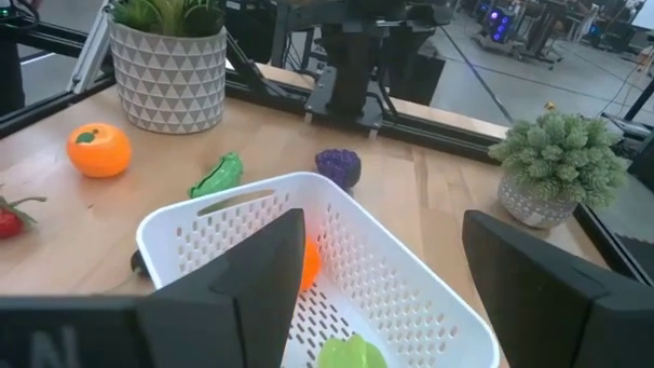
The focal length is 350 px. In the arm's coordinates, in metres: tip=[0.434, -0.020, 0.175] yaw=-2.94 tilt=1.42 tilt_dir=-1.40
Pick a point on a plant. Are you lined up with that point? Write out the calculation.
Plant: pixel (559, 161)
Going straight down, the gripper lands: below the image
Offset right in the image ≈ 0.259 m
Offset up in the image ≈ 0.271 m
Image right, in the arm's axes = (cos(yaw), sin(yaw)) = (cos(-2.94), sin(-2.94)) = (-0.980, -0.200)
Image up, in the arm's axes = (-sin(yaw), cos(yaw)) = (0.200, -0.980)
Move = offset right × image right + offset up × image up = 0.259 × (-0.980, -0.200) + 0.271 × (0.200, -0.980) = (-0.200, -0.317) m
Target = tip + move = (0.434, -0.020) + (-0.200, -0.317) = (0.234, -0.337) m
Distance to move = √((-0.200)² + (-0.317)²) = 0.375 m
Lined up (within 0.02 m)? 0.375 ≥ 0.02, so no
